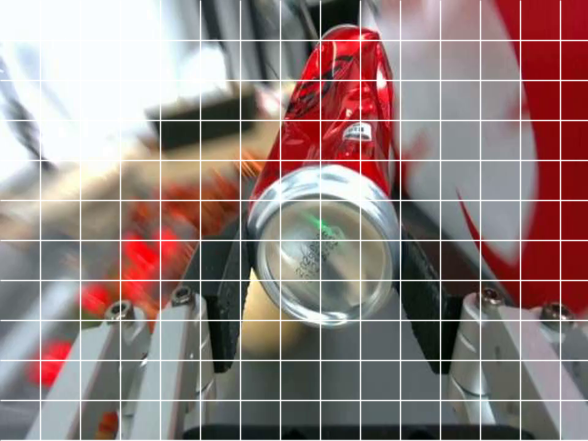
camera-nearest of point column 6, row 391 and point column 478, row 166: Point column 478, row 166.
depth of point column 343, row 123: 13.3 cm.
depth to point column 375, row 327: 27.7 cm.
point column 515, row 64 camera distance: 18.1 cm.
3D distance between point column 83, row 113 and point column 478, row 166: 95.3 cm.
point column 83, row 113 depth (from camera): 81.1 cm.
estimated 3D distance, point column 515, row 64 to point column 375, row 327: 18.7 cm.
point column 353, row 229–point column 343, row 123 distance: 4.4 cm.
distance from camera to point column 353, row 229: 10.7 cm.
